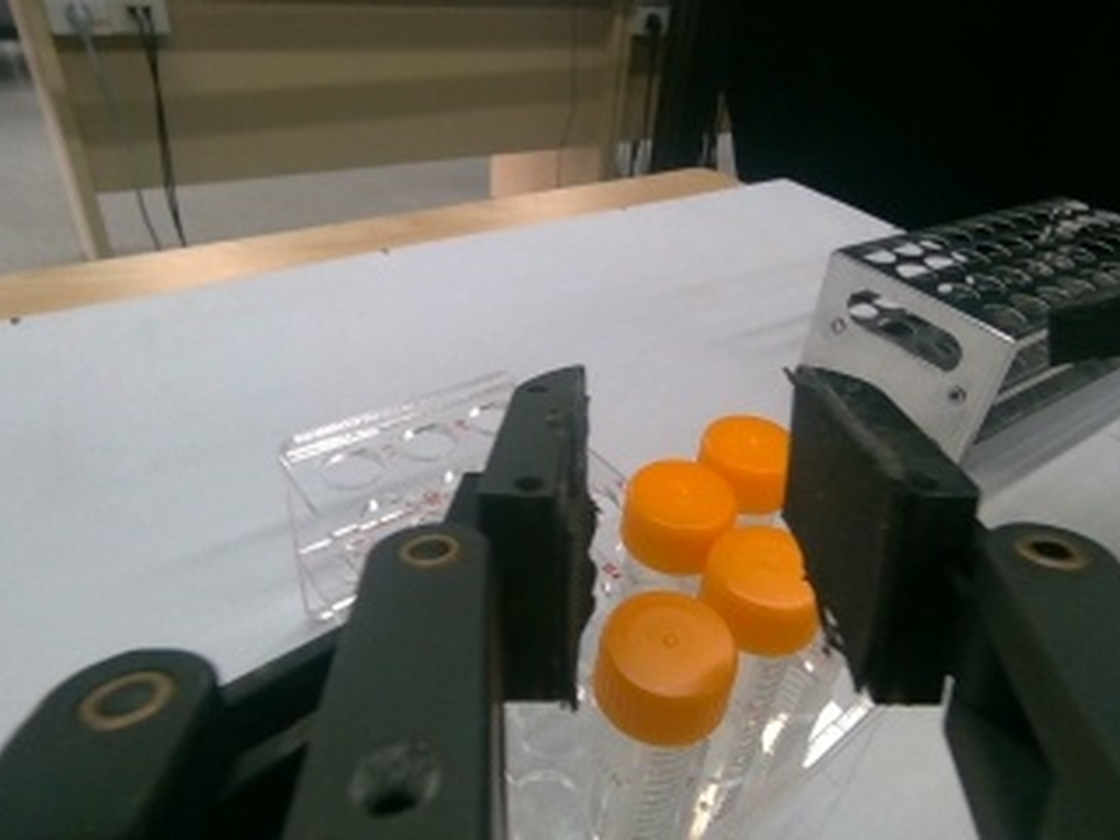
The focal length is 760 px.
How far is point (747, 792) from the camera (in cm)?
14.8
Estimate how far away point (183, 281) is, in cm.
46.8
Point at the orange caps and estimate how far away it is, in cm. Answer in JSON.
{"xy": [677, 505], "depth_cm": 13.8}
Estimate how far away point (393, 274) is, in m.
0.466
